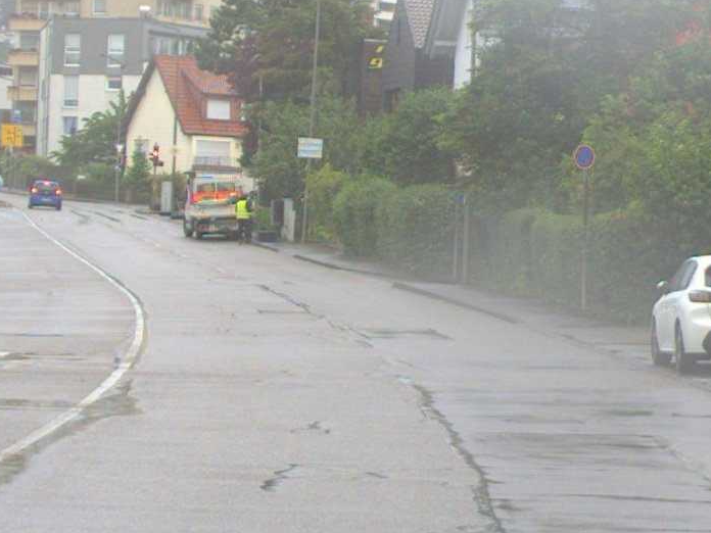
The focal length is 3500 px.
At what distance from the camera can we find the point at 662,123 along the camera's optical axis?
7472 centimetres

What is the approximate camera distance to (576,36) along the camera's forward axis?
78.8 meters

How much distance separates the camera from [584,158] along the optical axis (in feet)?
246

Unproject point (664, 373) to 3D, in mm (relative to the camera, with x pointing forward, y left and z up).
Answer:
(40447, -3577, -1225)

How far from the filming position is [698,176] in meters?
60.0

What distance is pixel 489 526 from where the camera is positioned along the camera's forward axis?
19918 mm

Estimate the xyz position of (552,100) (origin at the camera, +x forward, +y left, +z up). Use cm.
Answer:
(7805, -438, 367)

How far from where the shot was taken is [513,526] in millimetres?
19987

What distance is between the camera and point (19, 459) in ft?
79.4

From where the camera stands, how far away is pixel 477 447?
26.8 metres

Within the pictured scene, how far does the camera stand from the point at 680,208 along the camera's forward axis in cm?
6030
